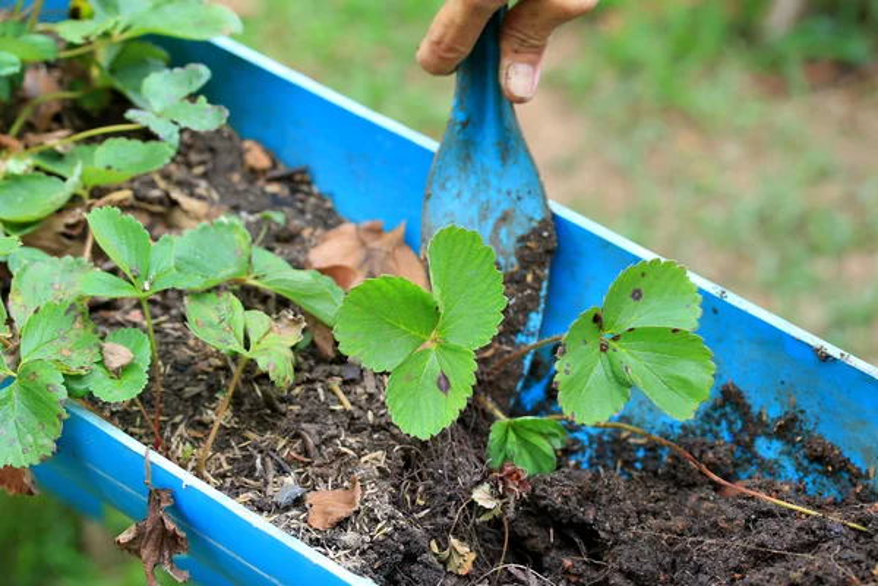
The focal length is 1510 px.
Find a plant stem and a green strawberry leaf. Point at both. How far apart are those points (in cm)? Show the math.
Plant stem: at (694, 463), depth ≈ 81.9 cm
Green strawberry leaf: at (109, 160), depth ≈ 89.9 cm
Gap in the image plane ≈ 37.7 cm
Depth gap = 89.9 − 81.9 = 8.0 cm
Distance = √(gap in the image plane² + depth gap²) = √(37.7² + 8.0²) = 38.5 cm
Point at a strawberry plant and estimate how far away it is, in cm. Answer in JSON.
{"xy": [583, 355], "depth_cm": 77.6}
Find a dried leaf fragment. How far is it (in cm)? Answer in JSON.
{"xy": [366, 255], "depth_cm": 91.7}
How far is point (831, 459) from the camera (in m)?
0.832
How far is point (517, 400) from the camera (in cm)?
91.0
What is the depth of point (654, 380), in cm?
77.6
